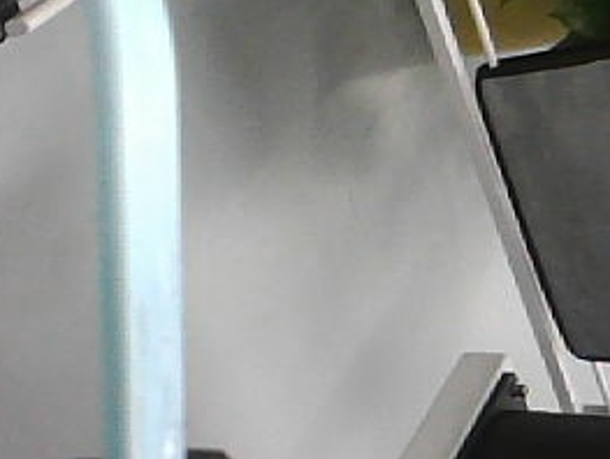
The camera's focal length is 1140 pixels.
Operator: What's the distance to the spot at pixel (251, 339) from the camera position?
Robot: Looks like 1.704 m.
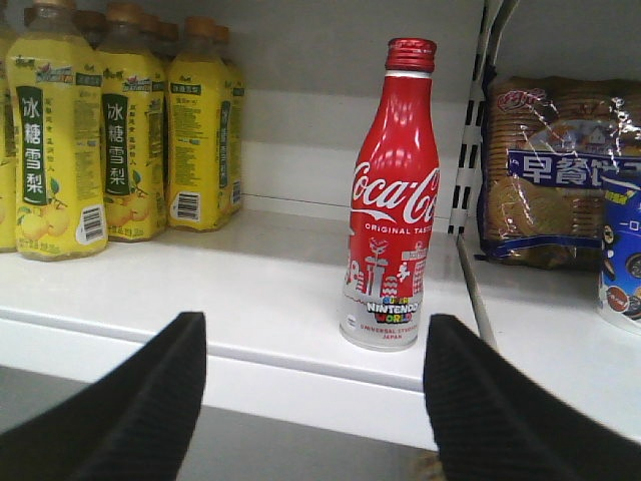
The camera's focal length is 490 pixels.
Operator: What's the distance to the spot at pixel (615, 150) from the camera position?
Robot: Looks like 0.459 m.
